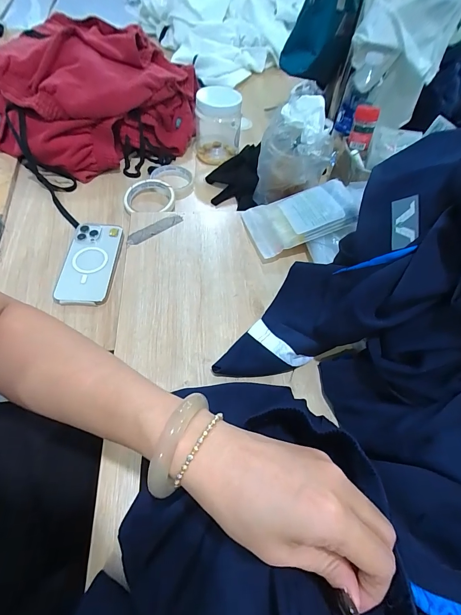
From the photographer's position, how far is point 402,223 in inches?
13.90

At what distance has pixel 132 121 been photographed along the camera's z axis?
655 millimetres

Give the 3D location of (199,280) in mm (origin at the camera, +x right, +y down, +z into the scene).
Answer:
(-45, -40, 468)

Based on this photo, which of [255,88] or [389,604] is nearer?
[389,604]

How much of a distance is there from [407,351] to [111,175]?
0.621 meters

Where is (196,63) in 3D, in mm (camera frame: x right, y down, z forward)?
(-96, -692, 906)

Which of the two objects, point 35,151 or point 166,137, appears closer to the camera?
point 35,151

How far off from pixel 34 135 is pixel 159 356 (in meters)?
0.526

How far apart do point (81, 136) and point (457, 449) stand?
2.402ft

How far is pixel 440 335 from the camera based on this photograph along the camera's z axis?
0.293 metres

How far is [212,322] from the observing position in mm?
430

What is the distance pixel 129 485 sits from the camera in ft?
1.055

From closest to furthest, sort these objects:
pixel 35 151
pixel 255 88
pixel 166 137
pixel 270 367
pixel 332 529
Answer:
pixel 332 529
pixel 270 367
pixel 35 151
pixel 166 137
pixel 255 88

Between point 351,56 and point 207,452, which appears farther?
point 351,56

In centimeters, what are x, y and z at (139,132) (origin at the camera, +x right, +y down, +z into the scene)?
(-19.3, -36.9, 67.4)

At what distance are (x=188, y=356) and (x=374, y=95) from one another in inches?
26.05

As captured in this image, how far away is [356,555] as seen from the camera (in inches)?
6.58

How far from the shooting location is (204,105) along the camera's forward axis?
2.058 feet

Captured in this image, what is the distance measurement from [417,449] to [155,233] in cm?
44.4

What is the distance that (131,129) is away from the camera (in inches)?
26.16

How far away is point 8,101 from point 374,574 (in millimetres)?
852

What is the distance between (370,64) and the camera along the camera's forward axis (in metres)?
0.593

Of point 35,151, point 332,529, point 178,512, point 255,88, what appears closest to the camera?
point 332,529
